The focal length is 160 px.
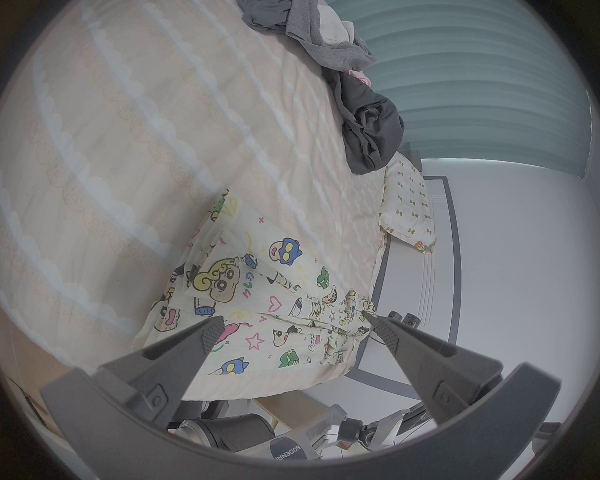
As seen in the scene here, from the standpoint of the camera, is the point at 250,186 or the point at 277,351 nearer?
the point at 250,186

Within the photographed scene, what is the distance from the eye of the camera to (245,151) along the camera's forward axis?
0.574 feet

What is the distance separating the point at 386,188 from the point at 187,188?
93.2 centimetres

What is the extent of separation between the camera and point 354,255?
46.5 cm

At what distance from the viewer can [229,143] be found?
0.514ft

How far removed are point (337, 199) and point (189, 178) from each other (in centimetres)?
30.2

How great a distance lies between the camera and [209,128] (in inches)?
5.33

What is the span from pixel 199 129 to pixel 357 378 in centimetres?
97.6

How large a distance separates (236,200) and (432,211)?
48.31 inches

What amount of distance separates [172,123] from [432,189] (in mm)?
1455

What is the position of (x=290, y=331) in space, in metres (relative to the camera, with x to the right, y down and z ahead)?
(-0.014, 0.145, 0.237)

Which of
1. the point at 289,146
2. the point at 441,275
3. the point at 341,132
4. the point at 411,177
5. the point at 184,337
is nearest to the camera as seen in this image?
the point at 184,337

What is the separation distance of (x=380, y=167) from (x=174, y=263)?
50.8 cm

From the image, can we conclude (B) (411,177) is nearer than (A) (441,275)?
No

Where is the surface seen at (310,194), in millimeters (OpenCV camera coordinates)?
(20, -80, 276)

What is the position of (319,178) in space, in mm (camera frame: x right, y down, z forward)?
(39, -118, 299)

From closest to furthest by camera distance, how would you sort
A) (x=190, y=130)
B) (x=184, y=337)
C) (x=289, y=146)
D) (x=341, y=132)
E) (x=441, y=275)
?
(x=184, y=337), (x=190, y=130), (x=289, y=146), (x=341, y=132), (x=441, y=275)

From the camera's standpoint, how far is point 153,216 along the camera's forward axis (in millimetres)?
108

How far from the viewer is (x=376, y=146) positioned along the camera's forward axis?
0.350 metres

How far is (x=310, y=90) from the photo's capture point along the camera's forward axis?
266mm

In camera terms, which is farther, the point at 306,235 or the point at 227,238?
the point at 306,235

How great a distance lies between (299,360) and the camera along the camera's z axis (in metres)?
0.260

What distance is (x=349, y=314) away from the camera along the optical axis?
1.345 feet
